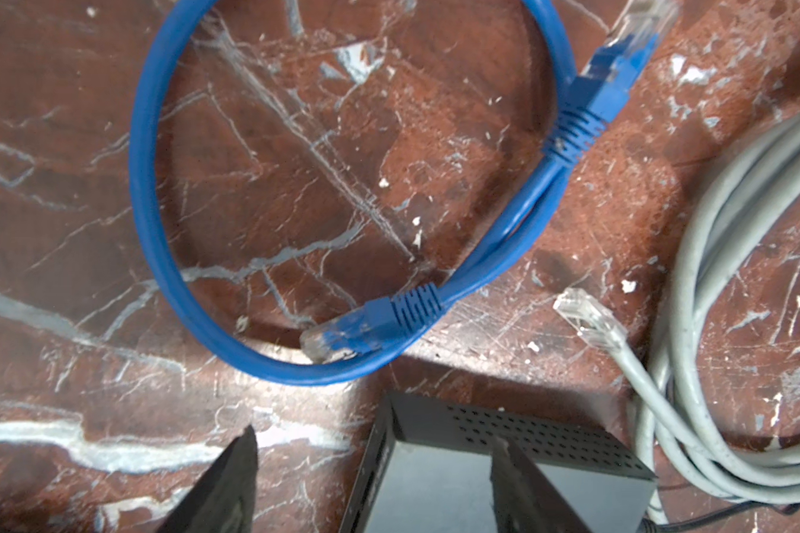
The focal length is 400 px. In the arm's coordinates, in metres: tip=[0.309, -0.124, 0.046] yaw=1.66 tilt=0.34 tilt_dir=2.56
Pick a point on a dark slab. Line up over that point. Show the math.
Dark slab: at (421, 499)
Where the gripper would land: (348, 392)
Error right in the picture ≈ 0.020 m
Error up in the picture ≈ -0.028 m
Picture right, in the arm's axes = (cos(yaw), sin(yaw)) = (cos(1.66), sin(1.66)) = (-0.089, 0.996)
Picture up, in the arm's axes = (-sin(yaw), cos(yaw)) = (-0.996, -0.089)
Move = error right × picture right + error up × picture up = 0.020 × (-0.089, 0.996) + (-0.028) × (-0.996, -0.089) = (0.026, 0.022) m
Goal = tip + move = (0.309, -0.124) + (0.026, 0.022) = (0.335, -0.102) m
Distance to move = √(0.026² + 0.022²) = 0.034 m
Lined up before moving (within 0.02 m)? 0.034 ≥ 0.02, so no
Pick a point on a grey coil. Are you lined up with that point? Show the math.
Grey coil: at (675, 371)
Where the gripper would land: (348, 392)
Error right in the picture ≈ 0.115 m
Error up in the picture ≈ -0.004 m
Picture right, in the arm's axes = (cos(yaw), sin(yaw)) = (cos(1.66), sin(1.66)) = (-0.089, 0.996)
Picture up, in the arm's axes = (-sin(yaw), cos(yaw)) = (-0.996, -0.089)
Move = error right × picture right + error up × picture up = 0.115 × (-0.089, 0.996) + (-0.004) × (-0.996, -0.089) = (-0.006, 0.115) m
Goal = tip + move = (0.309, -0.124) + (-0.006, 0.115) = (0.303, -0.009) m
Distance to move = √((-0.006)² + 0.115²) = 0.115 m
Lined up (within 0.02 m)? 0.115 ≥ 0.02, so no
